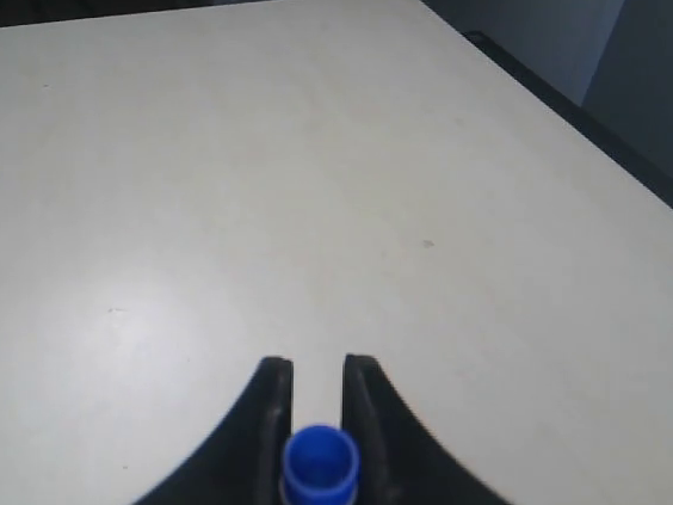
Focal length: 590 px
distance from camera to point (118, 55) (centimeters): 55.1
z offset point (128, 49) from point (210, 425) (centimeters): 26.0
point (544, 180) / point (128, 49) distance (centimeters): 39.9
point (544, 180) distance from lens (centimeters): 46.2
